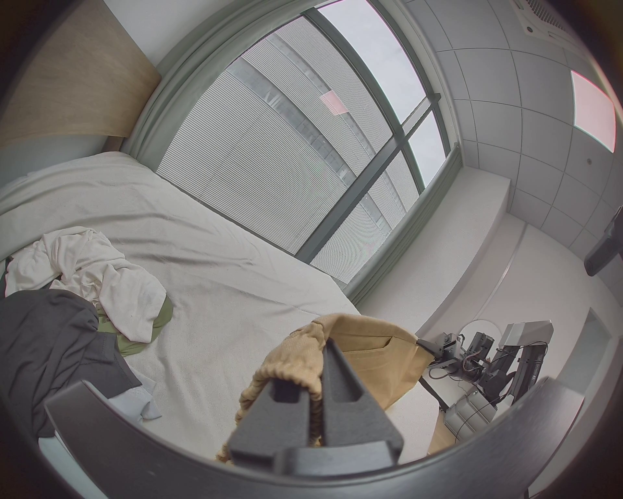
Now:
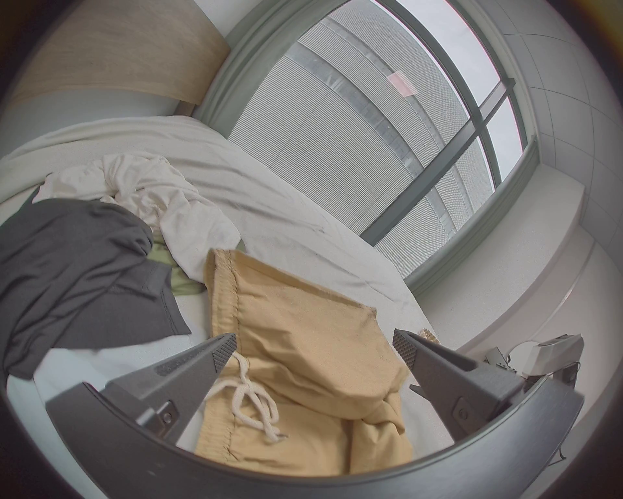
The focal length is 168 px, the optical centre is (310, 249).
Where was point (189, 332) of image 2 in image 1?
[140, 384]
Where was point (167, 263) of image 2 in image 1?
[112, 332]
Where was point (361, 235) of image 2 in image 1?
[298, 251]
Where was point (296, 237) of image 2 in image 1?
[221, 279]
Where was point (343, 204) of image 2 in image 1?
[274, 228]
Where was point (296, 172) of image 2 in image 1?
[226, 202]
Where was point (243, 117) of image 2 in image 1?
[172, 148]
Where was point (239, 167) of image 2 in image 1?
[165, 209]
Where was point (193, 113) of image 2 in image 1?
[122, 147]
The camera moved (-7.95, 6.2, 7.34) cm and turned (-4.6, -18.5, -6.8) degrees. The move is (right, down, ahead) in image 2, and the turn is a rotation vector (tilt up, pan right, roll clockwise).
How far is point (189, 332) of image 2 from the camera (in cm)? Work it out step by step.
Match in image 1: (140, 384)
Lens distortion: too large to triangulate
Estimated depth ≈ 14.1 cm
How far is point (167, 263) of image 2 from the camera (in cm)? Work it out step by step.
Match in image 1: (112, 332)
Lens distortion: too large to triangulate
Estimated depth ≈ 16.9 cm
